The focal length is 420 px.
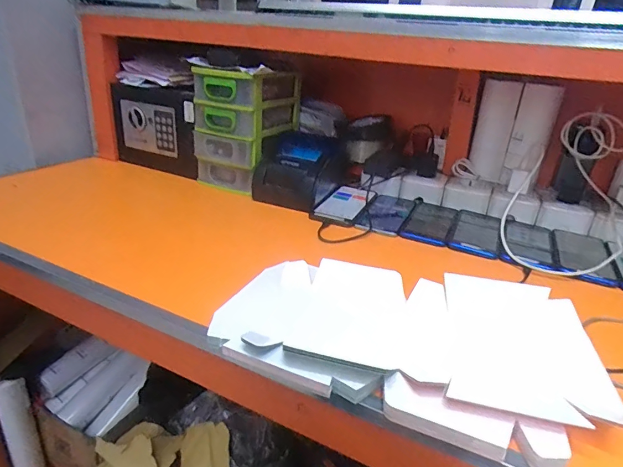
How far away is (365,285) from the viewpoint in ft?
1.605

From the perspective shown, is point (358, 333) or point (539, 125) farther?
point (539, 125)

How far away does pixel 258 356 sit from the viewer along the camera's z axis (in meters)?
0.391

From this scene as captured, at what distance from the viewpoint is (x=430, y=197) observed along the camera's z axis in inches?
32.34

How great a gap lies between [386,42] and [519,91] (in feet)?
1.069

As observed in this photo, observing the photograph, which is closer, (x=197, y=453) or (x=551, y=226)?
(x=551, y=226)

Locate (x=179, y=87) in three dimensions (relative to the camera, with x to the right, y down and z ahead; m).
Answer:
(-0.285, -0.317, 0.917)

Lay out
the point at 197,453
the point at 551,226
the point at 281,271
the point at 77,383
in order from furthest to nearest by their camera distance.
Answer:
the point at 77,383 → the point at 197,453 → the point at 551,226 → the point at 281,271

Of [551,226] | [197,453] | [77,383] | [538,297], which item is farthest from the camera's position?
[77,383]

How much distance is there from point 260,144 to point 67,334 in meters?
0.660

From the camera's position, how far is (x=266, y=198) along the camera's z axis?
2.621 feet

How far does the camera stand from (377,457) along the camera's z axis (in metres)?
0.380

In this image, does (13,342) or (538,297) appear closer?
(538,297)

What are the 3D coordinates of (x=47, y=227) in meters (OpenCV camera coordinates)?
(-0.648, -0.016, 1.040)

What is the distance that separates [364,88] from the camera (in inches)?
37.73

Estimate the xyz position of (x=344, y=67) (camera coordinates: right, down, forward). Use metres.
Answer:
(0.073, -0.361, 0.923)

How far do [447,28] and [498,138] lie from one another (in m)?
0.314

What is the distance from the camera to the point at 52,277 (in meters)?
0.611

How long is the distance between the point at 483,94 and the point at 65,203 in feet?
3.147

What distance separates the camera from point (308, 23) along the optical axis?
68.2cm

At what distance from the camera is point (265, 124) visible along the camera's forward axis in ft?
2.692

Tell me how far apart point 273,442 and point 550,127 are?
0.831 metres

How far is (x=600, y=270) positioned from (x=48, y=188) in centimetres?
103.3
